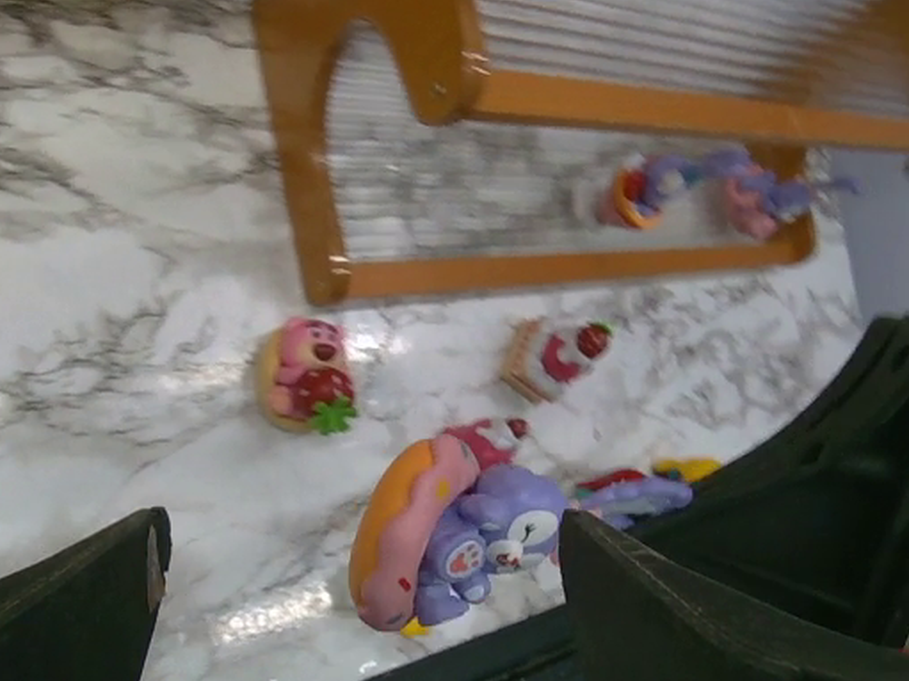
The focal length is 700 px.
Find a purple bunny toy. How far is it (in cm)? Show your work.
Pixel: (502, 527)
Endpoints: (416, 614), (549, 480)
Size in the image = sqrt((549 - 416)**2 + (614 - 480)**2) = 189 px
Real size ~ 5.7 cm
Distance from the camera = focal length * real size / size in the image = 700 * 5.7 / 189 = 21.1 cm
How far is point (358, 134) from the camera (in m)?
0.434
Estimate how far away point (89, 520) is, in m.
0.339
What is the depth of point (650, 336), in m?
0.554
